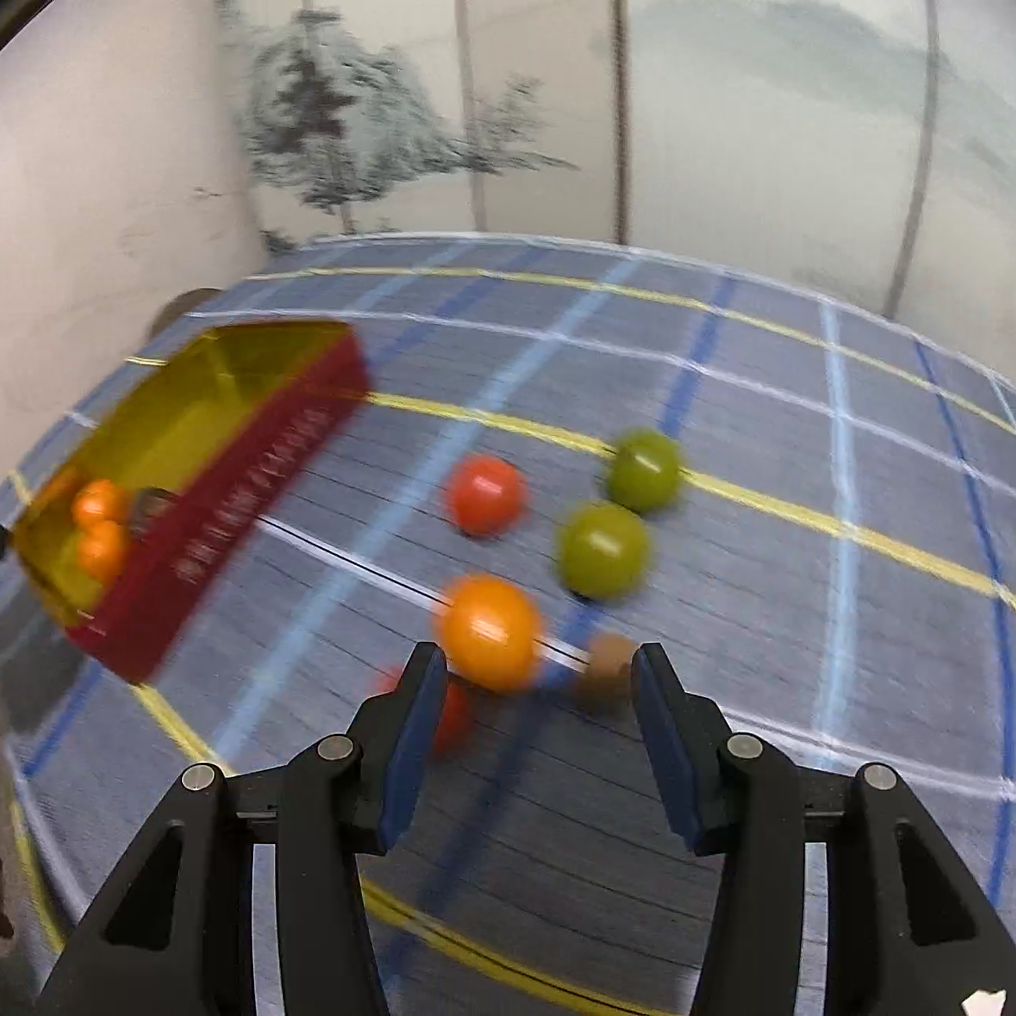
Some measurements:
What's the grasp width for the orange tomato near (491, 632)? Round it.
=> 3 centimeters
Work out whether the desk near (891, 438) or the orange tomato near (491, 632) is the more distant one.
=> the desk
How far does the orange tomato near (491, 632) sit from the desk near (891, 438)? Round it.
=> 28 centimeters
